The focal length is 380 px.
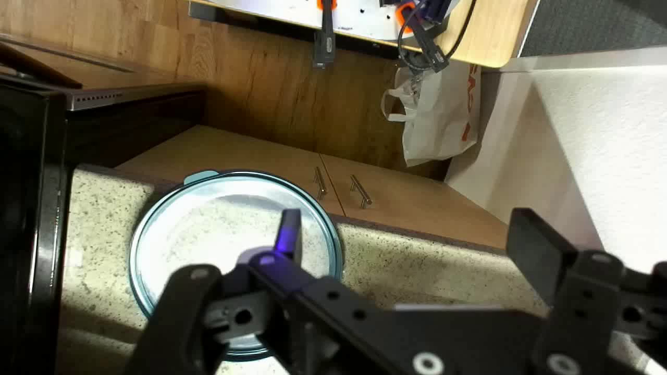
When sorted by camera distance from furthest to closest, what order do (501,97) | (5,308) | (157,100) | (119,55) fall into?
(119,55) > (501,97) > (157,100) > (5,308)

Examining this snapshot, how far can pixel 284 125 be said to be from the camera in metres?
1.352

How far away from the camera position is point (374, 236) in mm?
587

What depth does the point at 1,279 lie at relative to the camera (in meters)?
0.470

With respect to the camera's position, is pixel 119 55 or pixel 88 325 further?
pixel 119 55

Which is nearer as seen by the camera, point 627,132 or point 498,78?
point 627,132

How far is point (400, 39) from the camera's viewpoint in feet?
1.923

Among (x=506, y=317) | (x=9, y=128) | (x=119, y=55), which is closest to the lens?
(x=506, y=317)

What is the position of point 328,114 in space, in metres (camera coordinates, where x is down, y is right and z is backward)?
(-0.264, -0.026, -1.360)

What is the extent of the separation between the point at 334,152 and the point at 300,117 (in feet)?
0.585

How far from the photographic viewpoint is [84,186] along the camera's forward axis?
49.6 cm

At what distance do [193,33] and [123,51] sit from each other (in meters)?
0.231

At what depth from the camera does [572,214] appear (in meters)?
0.772

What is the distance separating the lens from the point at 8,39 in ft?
3.881

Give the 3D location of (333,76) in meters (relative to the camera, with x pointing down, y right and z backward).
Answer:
(-0.388, -0.007, -1.321)

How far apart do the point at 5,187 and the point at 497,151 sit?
3.451 feet

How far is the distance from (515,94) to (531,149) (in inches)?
7.85

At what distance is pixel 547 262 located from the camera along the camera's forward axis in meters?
0.131

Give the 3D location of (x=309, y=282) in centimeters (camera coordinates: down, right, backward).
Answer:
(2.5, -0.7, -10.0)

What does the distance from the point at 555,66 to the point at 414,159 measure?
0.450m

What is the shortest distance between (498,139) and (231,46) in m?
0.886

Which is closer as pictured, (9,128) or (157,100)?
(9,128)

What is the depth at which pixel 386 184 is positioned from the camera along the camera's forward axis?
3.487 ft
